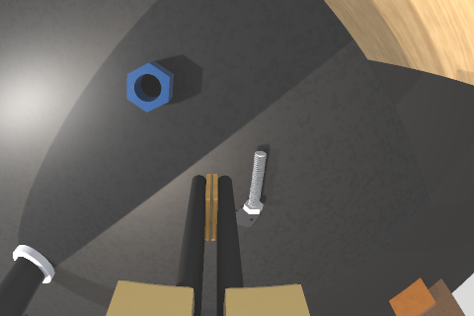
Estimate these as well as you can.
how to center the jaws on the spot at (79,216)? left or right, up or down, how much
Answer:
Left: 18.0 cm, down: 14.3 cm
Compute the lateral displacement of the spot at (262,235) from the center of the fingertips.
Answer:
Right: 6.4 cm
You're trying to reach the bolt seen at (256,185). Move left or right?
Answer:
Right
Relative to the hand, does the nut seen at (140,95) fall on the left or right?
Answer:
Left
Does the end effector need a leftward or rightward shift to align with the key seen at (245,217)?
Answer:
Right
